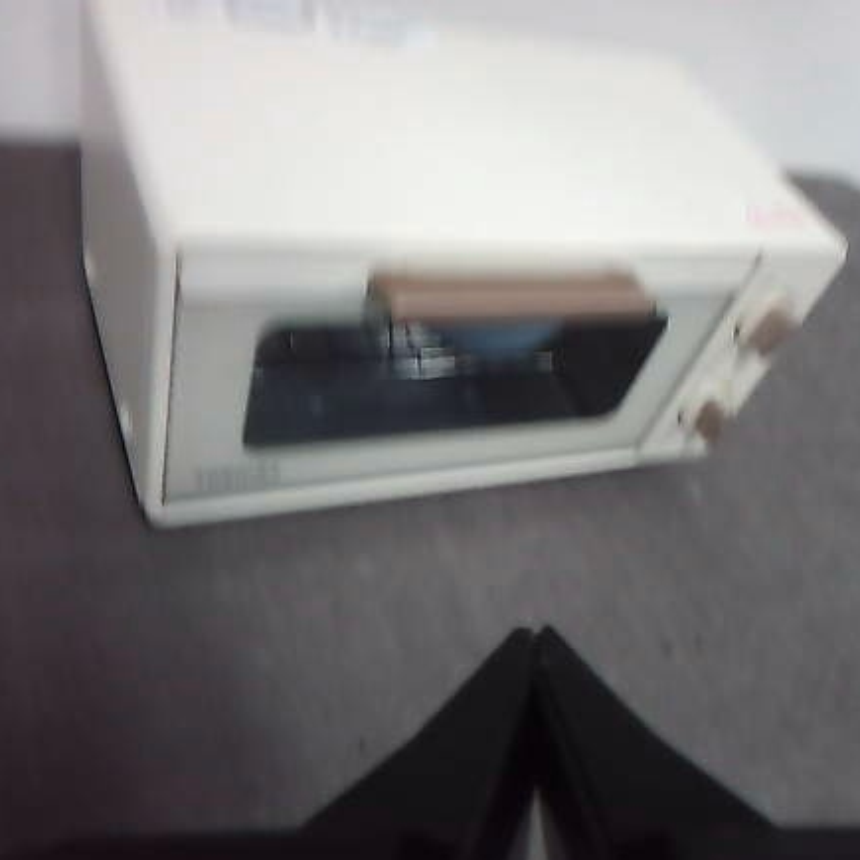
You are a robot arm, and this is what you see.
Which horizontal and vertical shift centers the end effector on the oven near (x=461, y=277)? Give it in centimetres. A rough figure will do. 3 cm to the left, 2 cm up
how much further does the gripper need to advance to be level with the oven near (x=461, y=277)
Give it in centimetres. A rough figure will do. 29 cm
